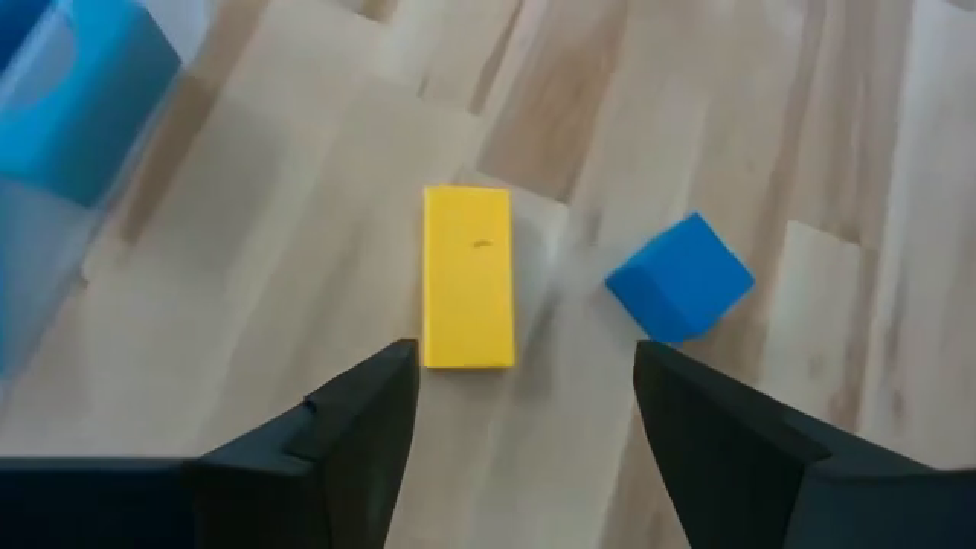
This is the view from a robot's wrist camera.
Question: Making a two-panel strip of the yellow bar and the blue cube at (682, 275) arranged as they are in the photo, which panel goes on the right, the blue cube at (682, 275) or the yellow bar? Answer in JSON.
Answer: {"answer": "the blue cube"}

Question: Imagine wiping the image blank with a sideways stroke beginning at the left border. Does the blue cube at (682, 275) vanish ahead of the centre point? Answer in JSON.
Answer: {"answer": "no"}

